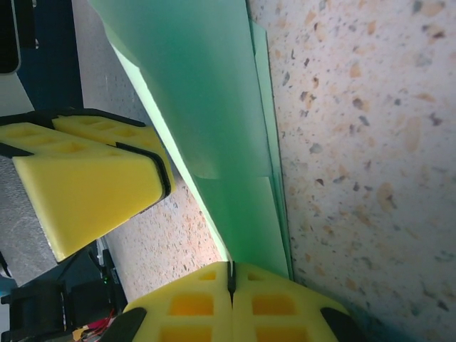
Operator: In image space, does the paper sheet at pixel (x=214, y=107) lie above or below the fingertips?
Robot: above
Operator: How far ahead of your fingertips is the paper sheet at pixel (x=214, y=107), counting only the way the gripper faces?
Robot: about 0.8 inches
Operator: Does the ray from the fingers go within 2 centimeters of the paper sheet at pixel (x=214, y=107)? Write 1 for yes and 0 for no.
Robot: 0
